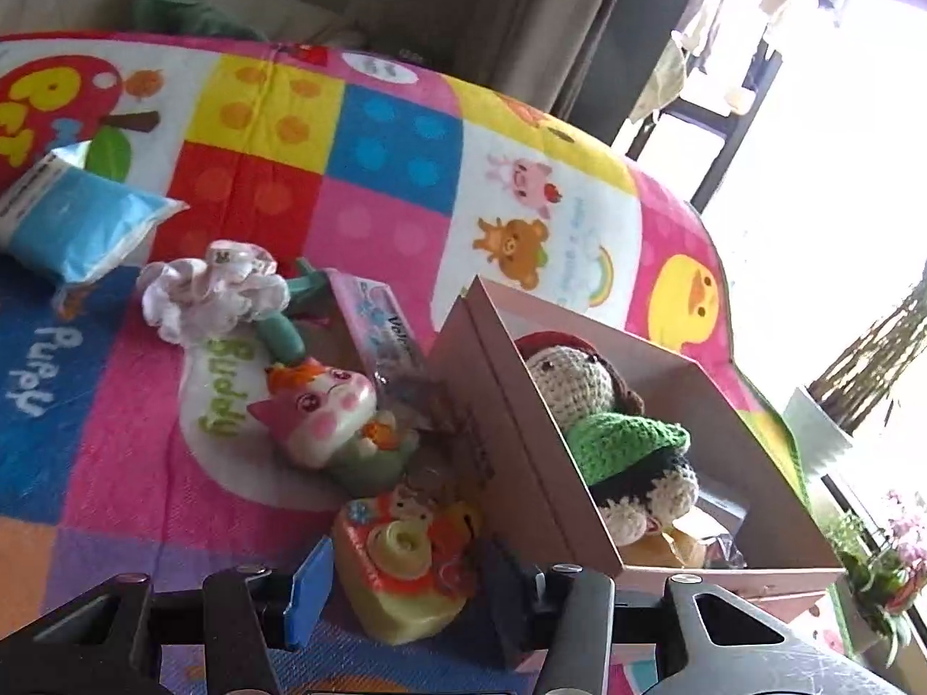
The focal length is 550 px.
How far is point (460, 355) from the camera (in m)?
0.283
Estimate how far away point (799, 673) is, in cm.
5.7
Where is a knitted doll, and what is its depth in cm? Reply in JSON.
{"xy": [638, 476], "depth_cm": 20.2}
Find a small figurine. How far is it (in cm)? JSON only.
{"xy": [322, 413], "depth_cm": 21.1}
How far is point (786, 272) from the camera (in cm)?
194.4
